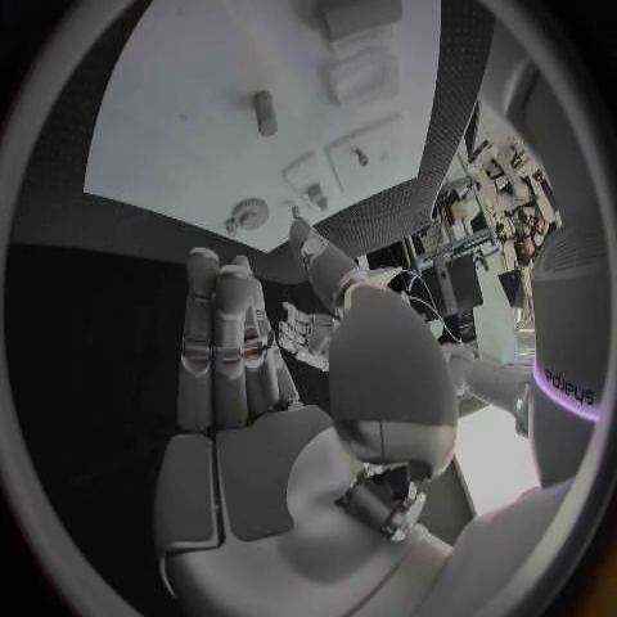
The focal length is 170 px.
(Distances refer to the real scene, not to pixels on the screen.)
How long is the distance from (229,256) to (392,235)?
0.584m

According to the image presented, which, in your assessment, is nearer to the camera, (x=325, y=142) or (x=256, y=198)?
(x=325, y=142)

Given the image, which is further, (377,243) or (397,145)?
(377,243)

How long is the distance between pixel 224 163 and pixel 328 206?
22.3 centimetres

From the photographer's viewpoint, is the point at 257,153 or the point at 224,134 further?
the point at 257,153

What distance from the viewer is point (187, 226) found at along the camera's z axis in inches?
9.69

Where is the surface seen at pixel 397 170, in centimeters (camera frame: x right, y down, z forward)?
(17.7, -21.0, 25.9)

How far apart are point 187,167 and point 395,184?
0.375 meters

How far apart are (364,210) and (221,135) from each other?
35.3 centimetres

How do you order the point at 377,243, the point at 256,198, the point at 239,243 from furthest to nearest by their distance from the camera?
the point at 377,243
the point at 239,243
the point at 256,198

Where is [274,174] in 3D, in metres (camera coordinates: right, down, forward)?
(-0.043, -0.155, 0.218)

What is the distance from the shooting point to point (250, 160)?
18.2 centimetres

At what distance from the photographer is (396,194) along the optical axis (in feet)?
1.144

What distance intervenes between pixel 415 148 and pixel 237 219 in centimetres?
32.2

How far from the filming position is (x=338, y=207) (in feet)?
1.147

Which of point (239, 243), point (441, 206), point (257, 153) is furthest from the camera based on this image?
point (441, 206)

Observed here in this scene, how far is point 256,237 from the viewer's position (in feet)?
1.182

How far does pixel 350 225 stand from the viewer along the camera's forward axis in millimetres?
454

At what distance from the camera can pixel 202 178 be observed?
0.176 m

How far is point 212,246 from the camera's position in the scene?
330mm

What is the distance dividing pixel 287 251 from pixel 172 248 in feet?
1.006

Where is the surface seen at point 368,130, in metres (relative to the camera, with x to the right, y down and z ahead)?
(0.085, -0.191, 0.174)

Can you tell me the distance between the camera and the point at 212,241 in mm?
316
